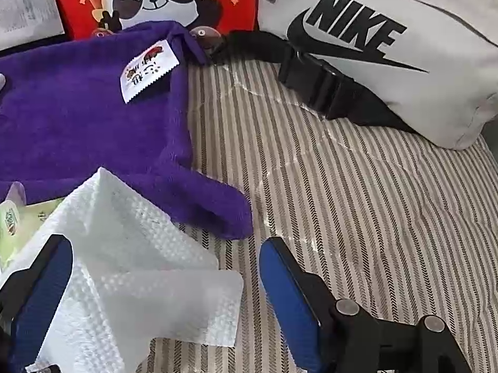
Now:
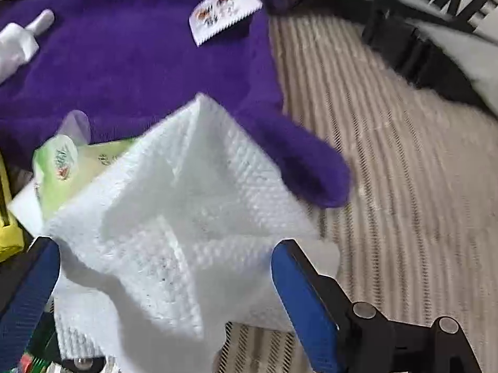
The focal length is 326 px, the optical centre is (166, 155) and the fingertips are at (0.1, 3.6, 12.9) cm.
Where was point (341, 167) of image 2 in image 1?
[242, 205]
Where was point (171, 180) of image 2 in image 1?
[83, 232]
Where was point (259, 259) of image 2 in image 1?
[159, 286]
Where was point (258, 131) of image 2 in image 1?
[163, 184]
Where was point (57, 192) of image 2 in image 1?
[8, 244]
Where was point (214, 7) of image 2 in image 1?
[139, 65]
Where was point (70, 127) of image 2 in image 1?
[13, 194]
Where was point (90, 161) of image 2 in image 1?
[31, 218]
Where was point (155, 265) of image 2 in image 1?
[73, 291]
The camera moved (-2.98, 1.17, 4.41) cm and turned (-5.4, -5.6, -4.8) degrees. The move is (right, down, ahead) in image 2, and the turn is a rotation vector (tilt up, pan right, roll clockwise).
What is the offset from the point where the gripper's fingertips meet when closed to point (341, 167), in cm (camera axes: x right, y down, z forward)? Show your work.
Match in image 1: (242, 205)
Lens distortion: too large to triangulate
Depth ≈ 16.3 cm
Right of the camera ≈ 9.8 cm
Down from the camera ≈ 0.7 cm
Offset = (right, down, depth) - fingertips = (9.8, 0.7, 16.3) - (0.1, 3.6, 12.9) = (9.7, -2.9, 3.4) cm
Between the fingers? no
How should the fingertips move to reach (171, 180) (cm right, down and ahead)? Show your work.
Match in image 1: (83, 232)
Lens distortion: too large to triangulate
Depth ≈ 11.3 cm
Right of the camera = (x - centre x) * depth / focal length = (171 - 166) * 11.3 / 326 = 0.2 cm
Down from the camera = (y - centre y) * depth / focal length = (180 - 155) * 11.3 / 326 = 0.9 cm
Offset = (right, down, depth) - fingertips = (0.2, 0.9, 11.3) - (0.1, 3.6, 12.9) = (0.1, -2.7, -1.6) cm
Between the fingers? no
